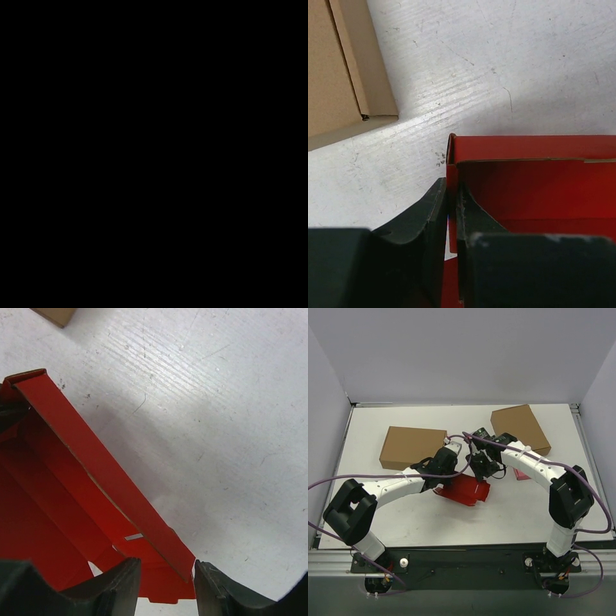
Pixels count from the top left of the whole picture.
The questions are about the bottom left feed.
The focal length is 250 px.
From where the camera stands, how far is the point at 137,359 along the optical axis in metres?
0.199

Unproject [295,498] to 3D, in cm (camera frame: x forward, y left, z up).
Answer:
(20.7, -12.0, -3.1)

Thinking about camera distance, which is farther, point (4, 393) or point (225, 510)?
point (225, 510)

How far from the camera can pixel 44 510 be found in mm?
197

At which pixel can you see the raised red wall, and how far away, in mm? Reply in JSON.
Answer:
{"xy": [91, 455], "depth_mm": 148}

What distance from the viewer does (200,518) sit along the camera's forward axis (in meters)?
0.222

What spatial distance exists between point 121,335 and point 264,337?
0.109m

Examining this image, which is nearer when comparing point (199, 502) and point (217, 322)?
point (217, 322)

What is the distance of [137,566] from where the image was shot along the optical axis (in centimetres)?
11.3

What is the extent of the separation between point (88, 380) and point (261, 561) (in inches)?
8.58

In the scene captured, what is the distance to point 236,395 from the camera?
0.642ft

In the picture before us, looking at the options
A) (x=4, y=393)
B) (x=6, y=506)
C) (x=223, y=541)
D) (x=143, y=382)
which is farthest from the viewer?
(x=223, y=541)

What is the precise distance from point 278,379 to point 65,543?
0.209 m

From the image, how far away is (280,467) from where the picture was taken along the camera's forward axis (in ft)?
0.667

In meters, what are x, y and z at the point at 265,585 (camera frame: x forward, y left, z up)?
(0.228, -0.103, -0.114)

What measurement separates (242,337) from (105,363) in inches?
4.22

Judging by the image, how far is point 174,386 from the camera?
0.200 m

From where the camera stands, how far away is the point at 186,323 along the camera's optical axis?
189 mm
